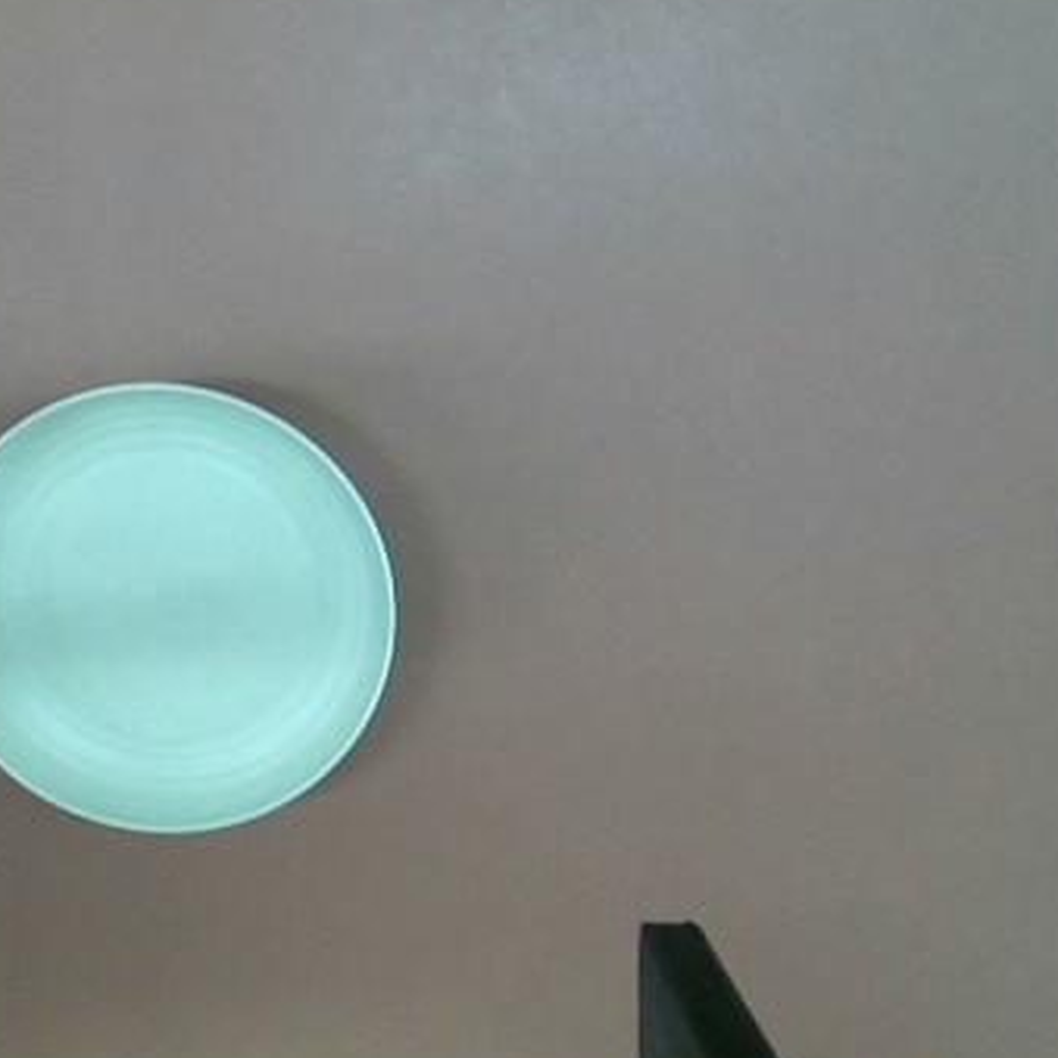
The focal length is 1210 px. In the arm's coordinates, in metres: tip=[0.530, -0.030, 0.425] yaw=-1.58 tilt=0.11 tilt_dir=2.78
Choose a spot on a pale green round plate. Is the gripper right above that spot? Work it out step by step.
Pale green round plate: at (157, 578)
Going straight down, the gripper lands at: (367, 435)
Offset right in the picture ≈ -0.102 m
Offset up in the picture ≈ -0.069 m
Picture right, in the arm's axes = (cos(yaw), sin(yaw)) = (cos(-1.58), sin(-1.58)) = (-0.009, -1.000)
Picture up, in the arm's axes = (-sin(yaw), cos(yaw)) = (1.000, -0.009)
Move = offset right × picture right + offset up × picture up = -0.102 × (-0.009, -1.000) + (-0.069) × (1.000, -0.009) = (-0.068, 0.103) m
Goal = tip + move = (0.530, -0.030) + (-0.068, 0.103) = (0.462, 0.073) m
Length of the move = √((-0.068)² + 0.103²) = 0.123 m
Lined up (within 0.02 m)? 0.123 ≥ 0.02, so no
